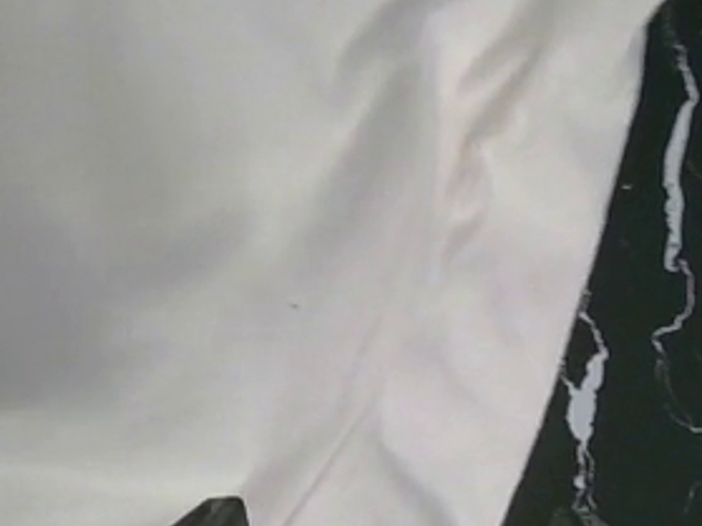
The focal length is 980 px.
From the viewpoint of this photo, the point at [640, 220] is 272 mm away.
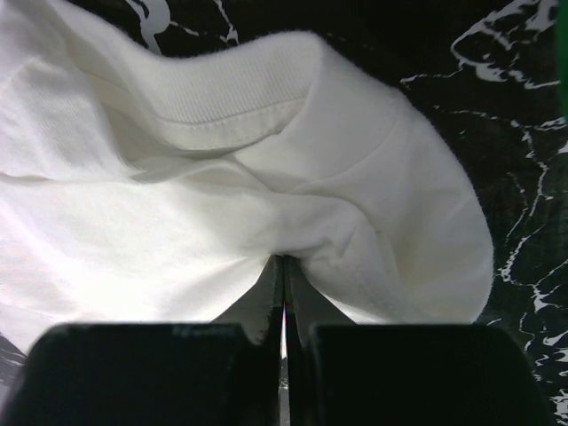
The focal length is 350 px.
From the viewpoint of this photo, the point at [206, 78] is 96 mm away.
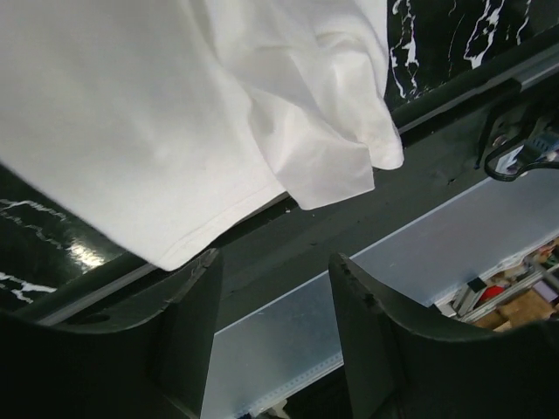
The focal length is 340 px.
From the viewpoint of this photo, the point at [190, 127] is 174 mm away.
